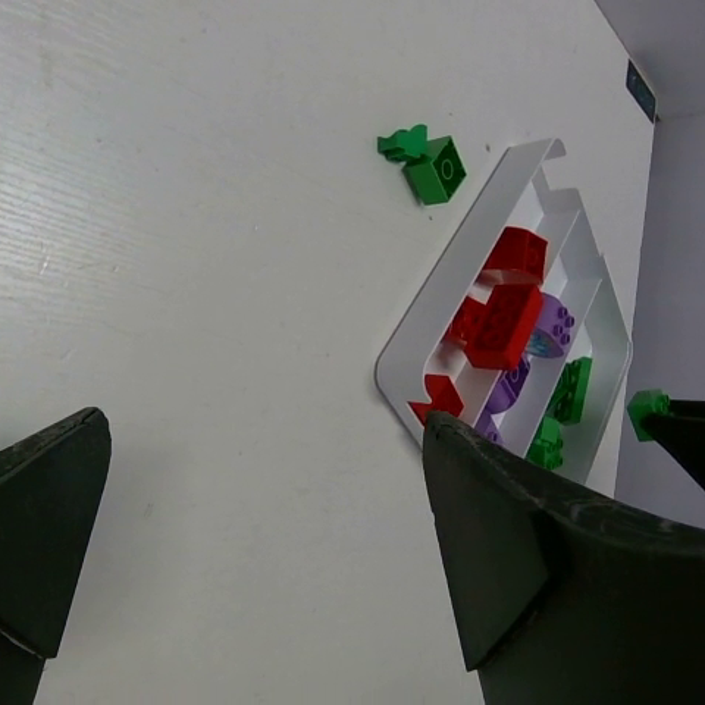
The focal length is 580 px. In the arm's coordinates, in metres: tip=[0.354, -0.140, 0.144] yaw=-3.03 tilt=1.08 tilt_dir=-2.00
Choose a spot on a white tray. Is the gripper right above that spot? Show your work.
White tray: at (516, 197)
Going straight down, the gripper lands at: (59, 391)
Offset right in the picture ≈ 0.317 m
Offset up in the picture ≈ 0.129 m
Picture right, in the arm's axes = (cos(yaw), sin(yaw)) = (cos(-3.03), sin(-3.03)) = (-0.994, -0.111)
Picture up, in the arm's axes = (-sin(yaw), cos(yaw)) = (0.111, -0.994)
Move = offset right × picture right + offset up × picture up = 0.317 × (-0.994, -0.111) + 0.129 × (0.111, -0.994) = (-0.301, -0.163) m
New position = tip + move = (0.354, -0.140) + (-0.301, -0.163) = (0.053, -0.303) m
Distance to move = √((-0.301)² + (-0.163)²) = 0.342 m
Lined up (within 0.02 m)? 0.342 ≥ 0.02, so no
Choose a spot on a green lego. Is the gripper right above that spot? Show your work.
Green lego: at (434, 176)
Going straight down, the gripper lands at: (59, 391)
Offset right in the picture ≈ 0.231 m
Offset up in the picture ≈ 0.130 m
Picture right, in the arm's axes = (cos(yaw), sin(yaw)) = (cos(-3.03), sin(-3.03)) = (-0.994, -0.111)
Picture up, in the arm's axes = (-sin(yaw), cos(yaw)) = (0.111, -0.994)
Move = offset right × picture right + offset up × picture up = 0.231 × (-0.994, -0.111) + 0.130 × (0.111, -0.994) = (-0.215, -0.155) m
New position = tip + move = (0.354, -0.140) + (-0.215, -0.155) = (0.139, -0.295) m
Distance to move = √((-0.215)² + (-0.155)²) = 0.265 m
Lined up (within 0.02 m)? 0.265 ≥ 0.02, so no
